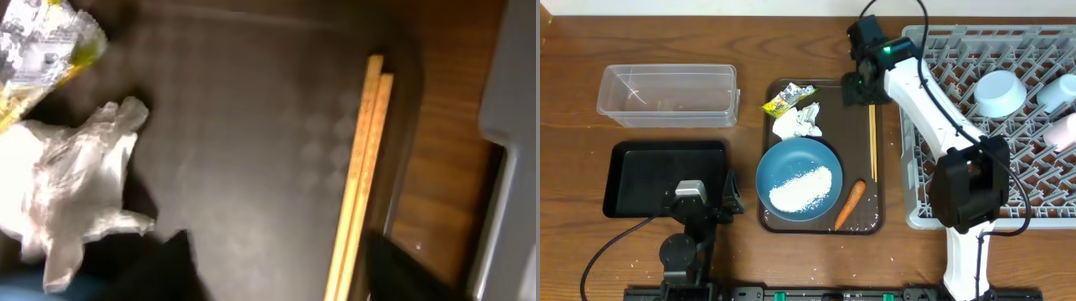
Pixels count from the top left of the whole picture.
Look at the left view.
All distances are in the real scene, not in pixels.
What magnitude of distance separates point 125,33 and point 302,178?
144 mm

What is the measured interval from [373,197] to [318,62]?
0.091m

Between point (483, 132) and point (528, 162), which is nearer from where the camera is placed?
point (528, 162)

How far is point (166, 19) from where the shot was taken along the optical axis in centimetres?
17.9

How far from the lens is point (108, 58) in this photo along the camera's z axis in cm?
18.8

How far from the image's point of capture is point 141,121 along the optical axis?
0.189 metres

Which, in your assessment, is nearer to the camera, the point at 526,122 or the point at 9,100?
the point at 526,122

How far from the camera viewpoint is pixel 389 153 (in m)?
0.181

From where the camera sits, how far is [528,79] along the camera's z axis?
155 millimetres

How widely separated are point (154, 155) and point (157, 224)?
50mm

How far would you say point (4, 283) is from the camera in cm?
18.1

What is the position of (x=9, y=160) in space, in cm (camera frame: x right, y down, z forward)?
(-15.7, 0.6, 18.0)

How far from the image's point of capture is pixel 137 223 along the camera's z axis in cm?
19.8

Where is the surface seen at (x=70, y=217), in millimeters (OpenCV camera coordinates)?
(-117, 40, 177)

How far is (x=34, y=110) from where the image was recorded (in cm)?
20.1

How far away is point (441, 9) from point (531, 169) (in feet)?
0.317
